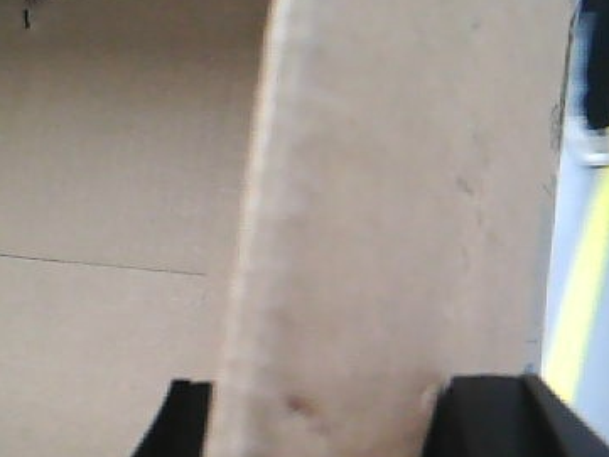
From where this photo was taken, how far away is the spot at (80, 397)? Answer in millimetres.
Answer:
371
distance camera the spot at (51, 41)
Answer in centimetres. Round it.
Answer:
40
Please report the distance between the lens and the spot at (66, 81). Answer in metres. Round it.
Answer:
0.40
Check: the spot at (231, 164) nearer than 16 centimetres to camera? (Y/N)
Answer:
N
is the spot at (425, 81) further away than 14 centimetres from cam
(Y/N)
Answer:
N
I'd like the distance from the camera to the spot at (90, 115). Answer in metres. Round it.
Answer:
0.39
